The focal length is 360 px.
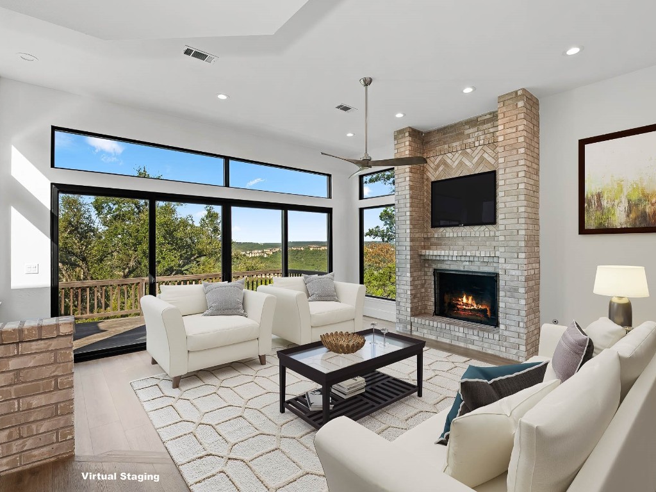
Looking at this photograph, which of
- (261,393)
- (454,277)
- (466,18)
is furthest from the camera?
(454,277)

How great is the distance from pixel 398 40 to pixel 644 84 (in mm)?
2476

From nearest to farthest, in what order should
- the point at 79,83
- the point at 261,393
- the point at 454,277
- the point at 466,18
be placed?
the point at 466,18, the point at 261,393, the point at 79,83, the point at 454,277

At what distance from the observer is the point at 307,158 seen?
6.12 metres

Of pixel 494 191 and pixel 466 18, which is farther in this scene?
pixel 494 191

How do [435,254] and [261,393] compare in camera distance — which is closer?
[261,393]

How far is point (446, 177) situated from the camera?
4984 millimetres

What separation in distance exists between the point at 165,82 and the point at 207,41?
101 cm

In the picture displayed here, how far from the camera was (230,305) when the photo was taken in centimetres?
394

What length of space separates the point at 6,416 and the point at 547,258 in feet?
15.7

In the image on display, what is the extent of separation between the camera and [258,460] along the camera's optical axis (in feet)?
7.15

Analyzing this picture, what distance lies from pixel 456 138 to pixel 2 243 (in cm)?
528

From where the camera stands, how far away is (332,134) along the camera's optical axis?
17.8 ft

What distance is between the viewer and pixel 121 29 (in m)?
2.56

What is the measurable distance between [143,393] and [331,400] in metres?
1.65

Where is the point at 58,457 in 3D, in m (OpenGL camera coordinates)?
(-1.64, -1.29, -2.27)

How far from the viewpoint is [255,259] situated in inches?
218

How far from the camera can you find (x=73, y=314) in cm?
412

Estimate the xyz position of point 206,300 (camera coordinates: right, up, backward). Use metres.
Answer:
(-1.35, -0.61, -4.09)

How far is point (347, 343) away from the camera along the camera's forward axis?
2748 millimetres

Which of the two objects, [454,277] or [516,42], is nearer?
[516,42]

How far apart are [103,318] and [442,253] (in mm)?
4268

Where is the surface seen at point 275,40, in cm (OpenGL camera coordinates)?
(-42, 169, -298)
